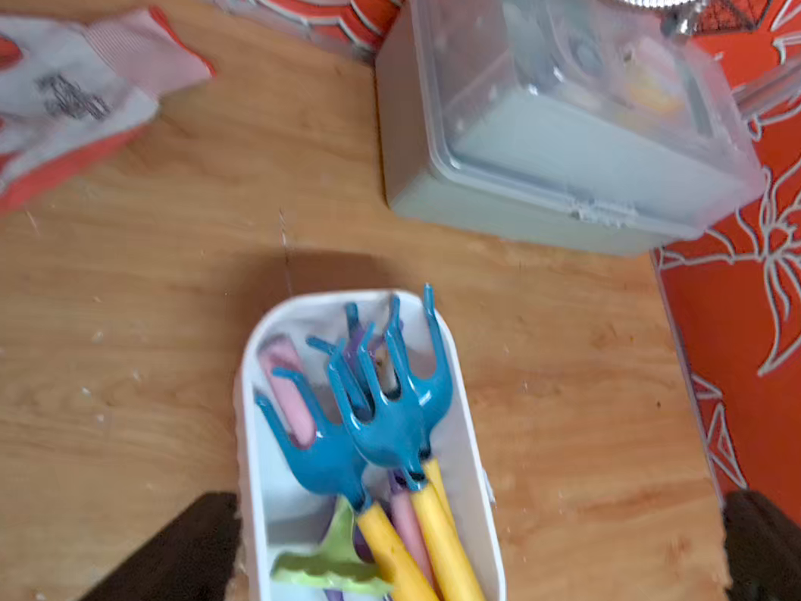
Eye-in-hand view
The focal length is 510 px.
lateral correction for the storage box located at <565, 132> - right
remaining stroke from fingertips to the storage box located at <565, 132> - 0.363 m
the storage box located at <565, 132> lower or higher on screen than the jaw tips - higher
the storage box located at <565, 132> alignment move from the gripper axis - right 0.078 m / down 0.042 m
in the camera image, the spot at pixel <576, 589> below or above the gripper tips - below
